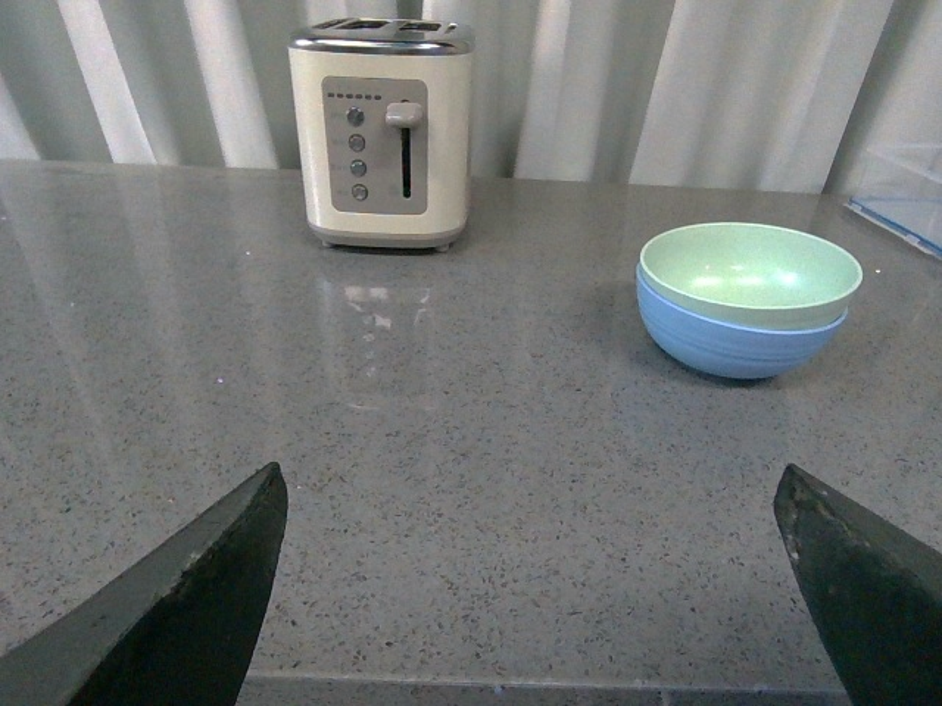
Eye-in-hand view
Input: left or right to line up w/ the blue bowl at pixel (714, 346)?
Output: right
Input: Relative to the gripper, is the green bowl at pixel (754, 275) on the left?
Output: nope
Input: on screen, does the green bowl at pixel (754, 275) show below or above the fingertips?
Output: above
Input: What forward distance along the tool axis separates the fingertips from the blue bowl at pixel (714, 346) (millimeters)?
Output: 237 millimeters
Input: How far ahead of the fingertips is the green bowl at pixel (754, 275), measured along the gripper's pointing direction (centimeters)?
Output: 33.4 centimeters
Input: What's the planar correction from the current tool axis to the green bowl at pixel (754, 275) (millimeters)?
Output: right: 204 millimeters, then down: 94 millimeters
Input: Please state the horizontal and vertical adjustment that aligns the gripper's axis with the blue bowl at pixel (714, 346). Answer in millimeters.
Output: right: 141 millimeters, then down: 102 millimeters
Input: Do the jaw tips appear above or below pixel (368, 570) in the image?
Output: above
